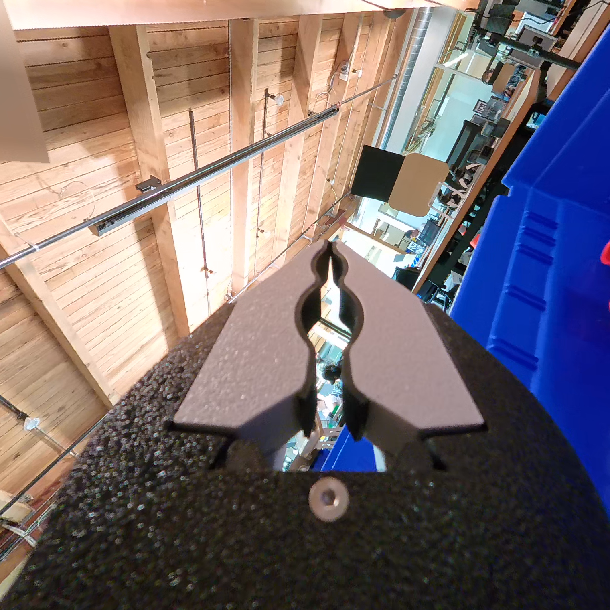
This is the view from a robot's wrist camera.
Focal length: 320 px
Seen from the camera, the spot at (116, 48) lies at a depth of 2.3 metres.
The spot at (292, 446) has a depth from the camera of 1.1 metres.
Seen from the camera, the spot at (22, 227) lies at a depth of 2.5 metres.
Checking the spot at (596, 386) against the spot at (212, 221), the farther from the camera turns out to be the spot at (212, 221).
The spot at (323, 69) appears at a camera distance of 4.6 metres.
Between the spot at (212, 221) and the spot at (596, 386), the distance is 4.7 metres.
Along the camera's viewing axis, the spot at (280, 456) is 0.1 metres out.
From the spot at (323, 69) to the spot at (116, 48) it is 3.3 metres.
